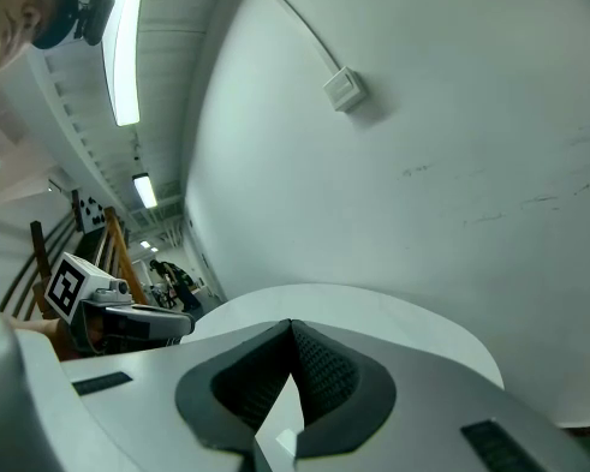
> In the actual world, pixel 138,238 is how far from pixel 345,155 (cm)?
roughly 554 cm
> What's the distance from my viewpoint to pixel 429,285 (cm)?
It's roughly 43 cm from the lens.
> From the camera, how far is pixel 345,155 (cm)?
That's 50 cm.
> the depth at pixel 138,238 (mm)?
About 3966 mm.
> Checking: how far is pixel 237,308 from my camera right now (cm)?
About 92 cm from the camera.
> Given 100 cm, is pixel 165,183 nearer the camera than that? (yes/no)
no
